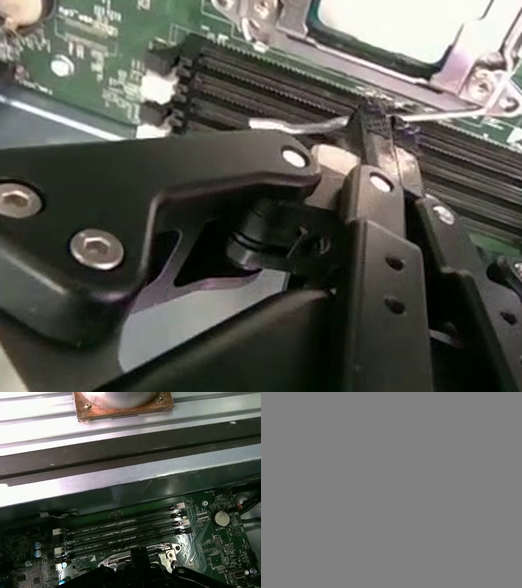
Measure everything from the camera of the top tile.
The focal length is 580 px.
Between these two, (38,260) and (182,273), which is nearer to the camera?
(38,260)

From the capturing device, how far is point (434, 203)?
4.87 inches

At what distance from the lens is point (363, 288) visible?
8.1cm

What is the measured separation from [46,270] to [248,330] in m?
0.026

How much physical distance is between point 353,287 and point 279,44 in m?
0.117

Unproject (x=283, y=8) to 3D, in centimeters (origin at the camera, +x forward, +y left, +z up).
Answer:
(16.9, -0.7, 5.5)

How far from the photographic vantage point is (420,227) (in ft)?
0.376

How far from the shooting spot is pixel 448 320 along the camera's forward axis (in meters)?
0.096

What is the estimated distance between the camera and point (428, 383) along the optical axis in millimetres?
69

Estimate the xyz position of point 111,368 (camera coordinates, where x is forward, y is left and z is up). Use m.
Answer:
(0.073, 0.018, -0.021)

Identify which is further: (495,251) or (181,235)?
(495,251)

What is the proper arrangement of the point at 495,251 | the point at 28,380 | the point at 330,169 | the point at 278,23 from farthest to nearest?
the point at 495,251
the point at 278,23
the point at 330,169
the point at 28,380

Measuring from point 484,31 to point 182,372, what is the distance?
13.1 cm

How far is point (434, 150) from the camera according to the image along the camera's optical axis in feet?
0.630

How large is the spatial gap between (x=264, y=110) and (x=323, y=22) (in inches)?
1.67

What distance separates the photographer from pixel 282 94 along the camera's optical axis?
0.635ft

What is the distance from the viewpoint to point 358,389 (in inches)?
2.52

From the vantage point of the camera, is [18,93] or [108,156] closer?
[108,156]

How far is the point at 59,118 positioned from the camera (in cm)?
22.1

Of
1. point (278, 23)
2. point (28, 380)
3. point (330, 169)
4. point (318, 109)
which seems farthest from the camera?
point (318, 109)

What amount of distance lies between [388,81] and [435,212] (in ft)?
0.234

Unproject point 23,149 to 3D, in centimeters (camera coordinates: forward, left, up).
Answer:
(8.5, 3.3, 0.7)

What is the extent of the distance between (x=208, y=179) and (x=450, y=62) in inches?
3.97
